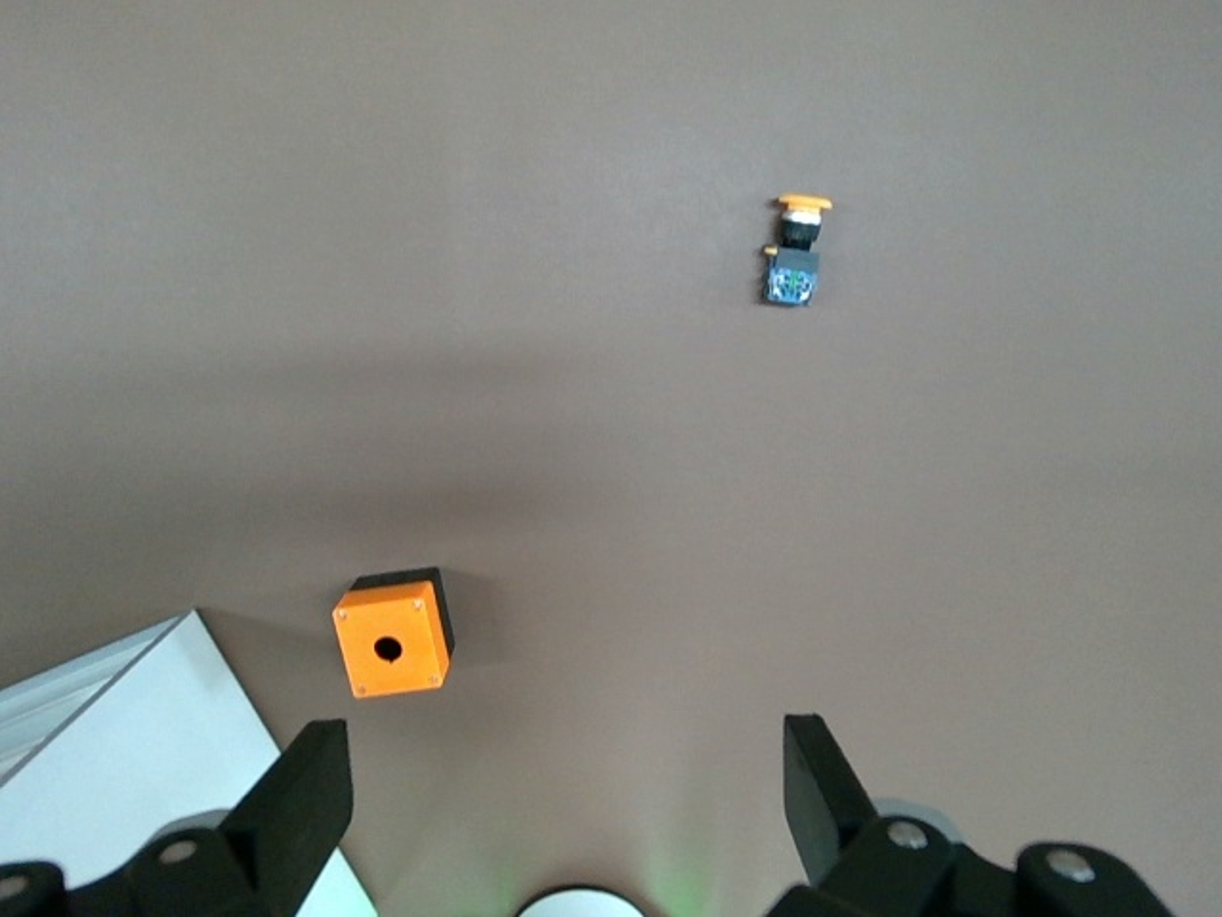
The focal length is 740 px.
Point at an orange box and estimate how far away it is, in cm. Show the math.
Position in the image: (392, 619)
Endpoints: (386, 573), (401, 692)
Apparent size = √((401 − 386)² + (692 − 573)²) = 120 px
Physical size ≈ 9.9 cm
Depth = focal length × physical size ÷ apparent size = 740 × 9.9 ÷ 120 = 61.0 cm
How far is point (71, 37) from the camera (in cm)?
51.7
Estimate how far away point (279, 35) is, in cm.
52.0
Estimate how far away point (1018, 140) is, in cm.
55.3
